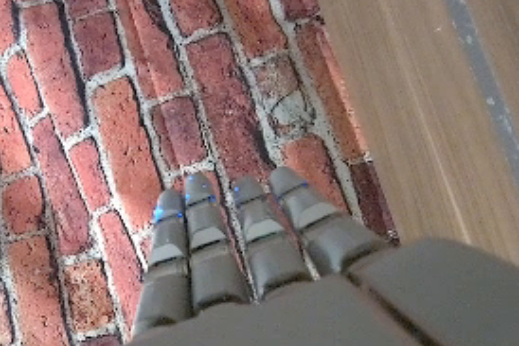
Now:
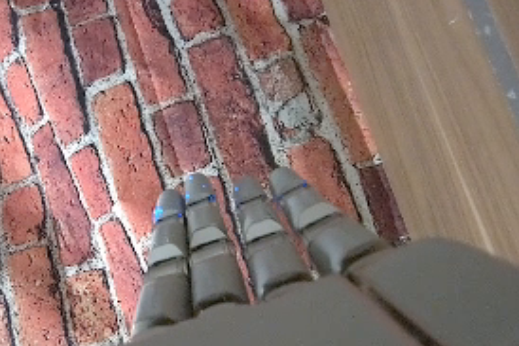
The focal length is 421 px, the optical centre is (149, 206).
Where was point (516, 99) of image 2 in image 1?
[494, 105]
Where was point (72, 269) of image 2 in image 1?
[71, 258]
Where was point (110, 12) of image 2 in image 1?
[110, 6]
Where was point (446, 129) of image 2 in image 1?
[431, 130]
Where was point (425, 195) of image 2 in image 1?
[411, 193]
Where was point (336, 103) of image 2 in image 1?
[329, 101]
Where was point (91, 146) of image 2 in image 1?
[91, 139]
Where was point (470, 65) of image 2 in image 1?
[454, 71]
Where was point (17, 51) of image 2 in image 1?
[18, 44]
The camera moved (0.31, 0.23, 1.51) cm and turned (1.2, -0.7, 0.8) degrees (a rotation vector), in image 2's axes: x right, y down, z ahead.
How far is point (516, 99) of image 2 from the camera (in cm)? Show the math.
In image 1: (494, 105)
Lens distortion: small, but non-square pixels can throw off triangulation
Depth ~ 24.3 cm
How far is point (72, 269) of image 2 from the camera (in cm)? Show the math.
In image 1: (71, 258)
Lens distortion: small
Corrected for the turn = (71, 258) rotated by (-1.2, 0.7, -0.8) degrees = (77, 268)
Parallax in x = 77 - 72 = 5 px, too small to triangulate
Depth ~ 58.1 cm
